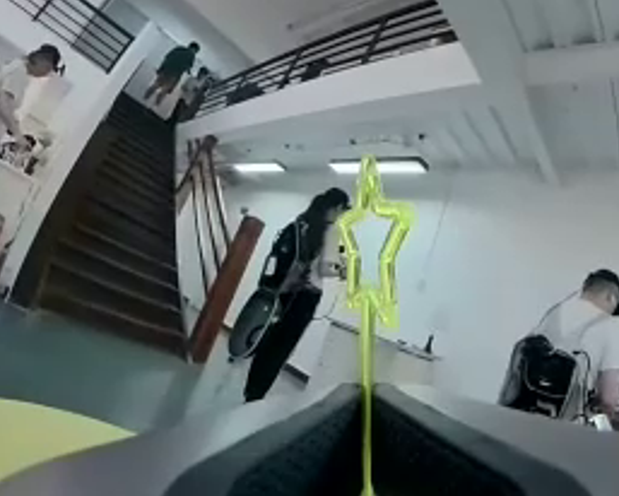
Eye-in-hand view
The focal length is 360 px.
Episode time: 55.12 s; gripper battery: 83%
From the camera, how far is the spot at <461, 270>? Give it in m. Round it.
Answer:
2.9 m
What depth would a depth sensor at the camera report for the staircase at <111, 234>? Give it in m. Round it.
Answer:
3.2 m
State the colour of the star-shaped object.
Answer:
Yellow-green
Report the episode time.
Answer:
55.12 s
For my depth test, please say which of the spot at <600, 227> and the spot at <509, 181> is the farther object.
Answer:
the spot at <509, 181>
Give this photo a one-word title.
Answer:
Star
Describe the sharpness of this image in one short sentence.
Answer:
The image is somewhat soft and blurry, with little fine detail.
